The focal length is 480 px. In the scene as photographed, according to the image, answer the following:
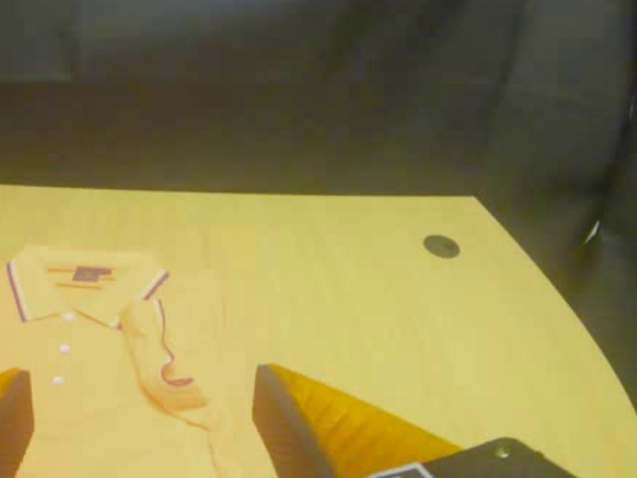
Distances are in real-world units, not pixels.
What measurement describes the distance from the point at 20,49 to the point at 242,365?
532 millimetres

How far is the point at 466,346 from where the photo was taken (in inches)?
18.81

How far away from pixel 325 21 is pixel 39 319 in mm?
541

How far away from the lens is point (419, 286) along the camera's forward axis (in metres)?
0.550

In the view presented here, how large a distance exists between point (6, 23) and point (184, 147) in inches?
12.81

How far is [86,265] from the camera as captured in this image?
17.87 inches

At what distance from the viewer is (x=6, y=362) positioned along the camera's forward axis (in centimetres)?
32.6

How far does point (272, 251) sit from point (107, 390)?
278mm

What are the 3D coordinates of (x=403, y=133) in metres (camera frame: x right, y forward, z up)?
(0.138, 0.693, 0.173)

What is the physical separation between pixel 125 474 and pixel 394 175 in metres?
0.600

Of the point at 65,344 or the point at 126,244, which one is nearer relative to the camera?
the point at 65,344

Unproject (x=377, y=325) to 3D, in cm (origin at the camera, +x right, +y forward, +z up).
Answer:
(6.7, 48.5, -10.2)

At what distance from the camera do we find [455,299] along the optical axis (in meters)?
0.541

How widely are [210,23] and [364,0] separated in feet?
0.716

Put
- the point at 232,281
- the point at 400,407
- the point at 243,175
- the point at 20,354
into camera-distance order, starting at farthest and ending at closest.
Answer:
the point at 243,175 > the point at 232,281 > the point at 400,407 > the point at 20,354

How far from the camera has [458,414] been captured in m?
0.401

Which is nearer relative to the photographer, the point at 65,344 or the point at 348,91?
the point at 65,344

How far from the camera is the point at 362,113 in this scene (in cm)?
65.8

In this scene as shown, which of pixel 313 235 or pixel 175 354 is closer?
pixel 175 354

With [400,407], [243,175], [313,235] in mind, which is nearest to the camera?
[400,407]

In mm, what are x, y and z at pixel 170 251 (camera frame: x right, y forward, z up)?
(-172, 521, -18)

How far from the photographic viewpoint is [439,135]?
0.709 m

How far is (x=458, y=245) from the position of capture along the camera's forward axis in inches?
24.96
